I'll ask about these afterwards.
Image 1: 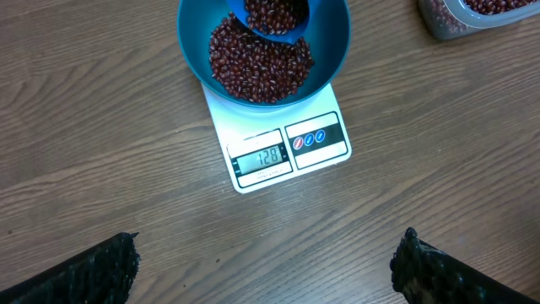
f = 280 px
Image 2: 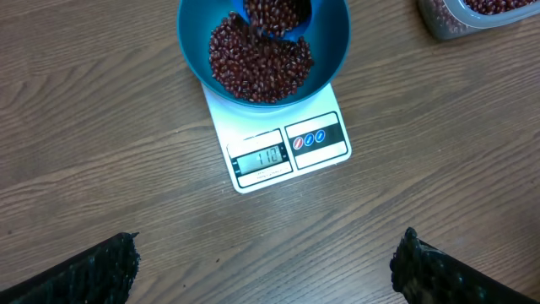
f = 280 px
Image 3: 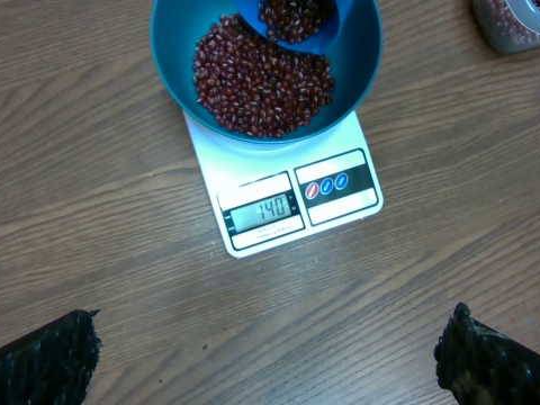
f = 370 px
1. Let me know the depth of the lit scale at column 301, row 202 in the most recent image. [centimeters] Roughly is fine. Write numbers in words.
Thirty-four centimetres
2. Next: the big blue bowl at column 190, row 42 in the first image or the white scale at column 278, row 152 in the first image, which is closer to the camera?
The big blue bowl
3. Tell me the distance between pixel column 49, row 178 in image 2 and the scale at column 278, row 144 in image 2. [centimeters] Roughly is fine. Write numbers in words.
Twenty-eight centimetres
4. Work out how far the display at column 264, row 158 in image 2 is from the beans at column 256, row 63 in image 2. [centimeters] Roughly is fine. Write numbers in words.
Eleven centimetres
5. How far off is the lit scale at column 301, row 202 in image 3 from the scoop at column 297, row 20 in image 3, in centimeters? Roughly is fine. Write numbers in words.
Sixteen centimetres
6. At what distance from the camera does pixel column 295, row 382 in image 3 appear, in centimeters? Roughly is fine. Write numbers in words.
Thirty-three centimetres
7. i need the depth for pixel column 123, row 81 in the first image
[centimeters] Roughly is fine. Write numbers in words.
Thirty-five centimetres
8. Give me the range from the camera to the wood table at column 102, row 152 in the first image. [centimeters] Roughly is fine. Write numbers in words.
Thirty-four centimetres
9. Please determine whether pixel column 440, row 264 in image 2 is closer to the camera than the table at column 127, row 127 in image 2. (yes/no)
Yes
